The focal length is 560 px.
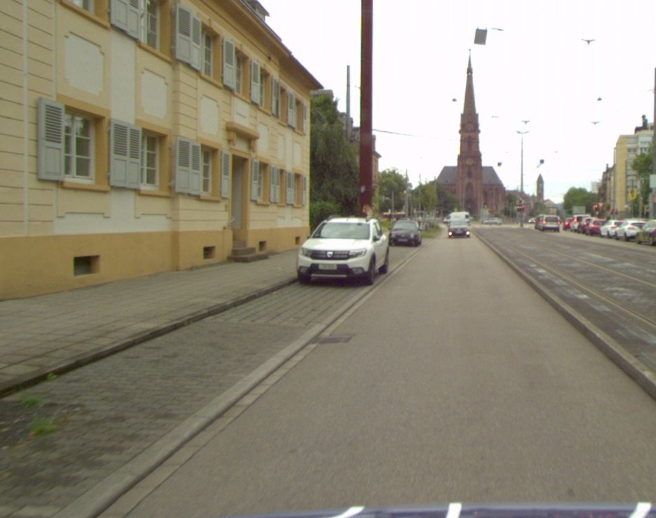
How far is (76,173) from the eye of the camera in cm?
1209

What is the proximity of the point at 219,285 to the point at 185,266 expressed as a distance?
7.09 feet

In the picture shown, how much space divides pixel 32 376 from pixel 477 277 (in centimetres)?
1078

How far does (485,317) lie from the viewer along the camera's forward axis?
9.01m

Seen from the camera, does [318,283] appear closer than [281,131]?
Yes

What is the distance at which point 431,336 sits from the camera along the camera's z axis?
7872mm

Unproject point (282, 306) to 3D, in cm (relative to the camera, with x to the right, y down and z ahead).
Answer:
(-71, 88, 1104)

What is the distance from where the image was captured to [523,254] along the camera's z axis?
21.0 m

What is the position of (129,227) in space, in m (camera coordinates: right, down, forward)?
(-3.91, -0.70, 12.96)

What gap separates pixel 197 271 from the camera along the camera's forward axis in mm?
15394

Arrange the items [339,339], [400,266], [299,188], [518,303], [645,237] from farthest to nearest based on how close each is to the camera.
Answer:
[645,237], [299,188], [400,266], [518,303], [339,339]

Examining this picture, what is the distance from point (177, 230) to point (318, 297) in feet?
14.1

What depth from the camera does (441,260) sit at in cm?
2063

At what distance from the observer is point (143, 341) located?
785cm

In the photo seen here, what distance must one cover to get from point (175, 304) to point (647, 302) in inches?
325

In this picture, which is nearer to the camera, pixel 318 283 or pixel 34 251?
pixel 34 251

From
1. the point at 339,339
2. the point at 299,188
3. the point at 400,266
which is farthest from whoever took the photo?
the point at 299,188

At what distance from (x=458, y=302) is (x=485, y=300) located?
557 mm

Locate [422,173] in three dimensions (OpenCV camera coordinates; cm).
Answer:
(896, -785, 5054)

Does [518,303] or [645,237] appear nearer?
[518,303]

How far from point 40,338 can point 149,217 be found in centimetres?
595

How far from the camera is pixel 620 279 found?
40.3 feet

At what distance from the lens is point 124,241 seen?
12.7 meters
